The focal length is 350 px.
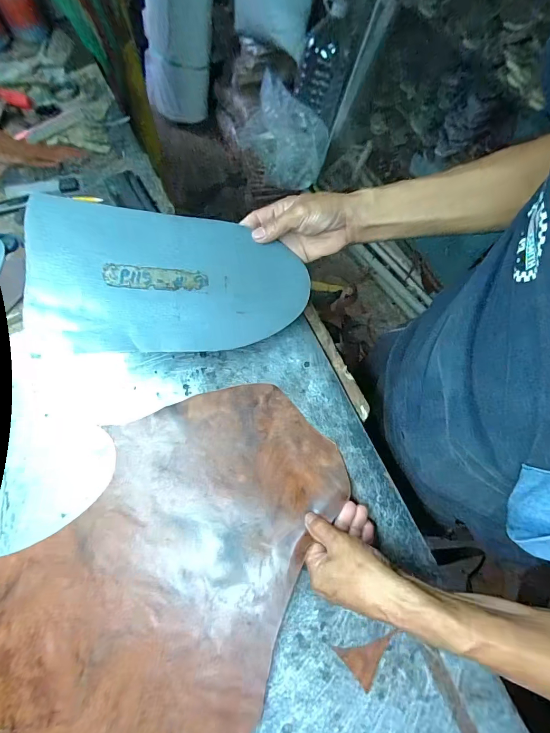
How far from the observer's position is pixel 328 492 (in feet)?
1.334

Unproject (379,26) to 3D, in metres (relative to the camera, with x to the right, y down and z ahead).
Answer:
(0.374, -1.216, 1.246)

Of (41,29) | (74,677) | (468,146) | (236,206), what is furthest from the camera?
(236,206)

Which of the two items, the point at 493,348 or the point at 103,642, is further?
the point at 103,642

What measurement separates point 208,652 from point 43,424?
0.319 m

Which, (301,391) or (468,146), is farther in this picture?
(468,146)

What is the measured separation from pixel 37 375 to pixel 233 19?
5.691 feet

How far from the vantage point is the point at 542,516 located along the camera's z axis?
0.222 meters

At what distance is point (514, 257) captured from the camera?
0.839 feet

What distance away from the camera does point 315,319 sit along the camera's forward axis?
485 mm

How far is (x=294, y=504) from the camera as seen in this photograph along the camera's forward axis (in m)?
0.405

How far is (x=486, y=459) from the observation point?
28.7cm

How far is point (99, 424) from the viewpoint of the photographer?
1.410 feet

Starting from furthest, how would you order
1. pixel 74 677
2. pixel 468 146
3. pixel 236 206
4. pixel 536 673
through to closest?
pixel 236 206, pixel 468 146, pixel 74 677, pixel 536 673

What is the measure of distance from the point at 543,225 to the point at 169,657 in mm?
489

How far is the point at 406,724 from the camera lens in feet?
1.132

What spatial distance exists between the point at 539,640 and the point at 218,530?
0.294 m

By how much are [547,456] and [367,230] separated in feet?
0.959

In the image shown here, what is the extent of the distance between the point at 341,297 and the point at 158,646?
4.572 feet

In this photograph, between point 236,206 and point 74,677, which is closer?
point 74,677

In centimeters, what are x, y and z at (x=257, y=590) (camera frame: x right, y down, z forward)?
(-1.8, 24.1, 37.5)

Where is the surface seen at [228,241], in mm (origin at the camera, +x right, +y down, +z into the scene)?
(-55, -149, 414)

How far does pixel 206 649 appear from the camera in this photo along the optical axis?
1.171 ft
